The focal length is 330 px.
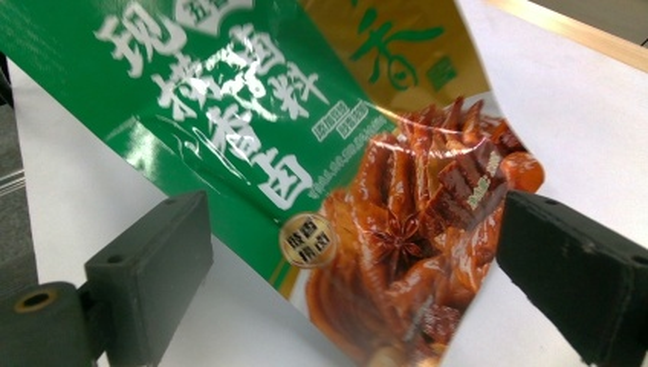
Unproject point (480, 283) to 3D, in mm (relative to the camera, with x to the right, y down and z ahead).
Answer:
(87, 56, 183)

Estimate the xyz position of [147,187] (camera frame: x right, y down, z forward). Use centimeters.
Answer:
(-12.5, 0.3, 23.4)

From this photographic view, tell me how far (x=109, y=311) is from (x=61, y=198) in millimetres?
223

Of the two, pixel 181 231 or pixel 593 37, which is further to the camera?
pixel 593 37

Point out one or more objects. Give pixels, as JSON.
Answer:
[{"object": "pouch", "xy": [306, 153]}]

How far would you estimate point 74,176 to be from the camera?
24.3 cm

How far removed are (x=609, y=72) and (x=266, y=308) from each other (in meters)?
0.37

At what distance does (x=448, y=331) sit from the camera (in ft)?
0.55

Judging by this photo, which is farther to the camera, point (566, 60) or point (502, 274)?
point (566, 60)

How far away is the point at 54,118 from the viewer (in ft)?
0.94

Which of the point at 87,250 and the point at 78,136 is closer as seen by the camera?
the point at 87,250

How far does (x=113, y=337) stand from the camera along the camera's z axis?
0.203 feet

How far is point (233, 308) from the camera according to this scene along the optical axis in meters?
0.18

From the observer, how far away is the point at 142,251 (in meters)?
0.06

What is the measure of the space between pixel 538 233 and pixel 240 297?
5.95 inches

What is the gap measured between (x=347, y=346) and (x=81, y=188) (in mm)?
213

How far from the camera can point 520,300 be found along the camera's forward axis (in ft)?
0.59

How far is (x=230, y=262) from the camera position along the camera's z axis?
0.20 meters
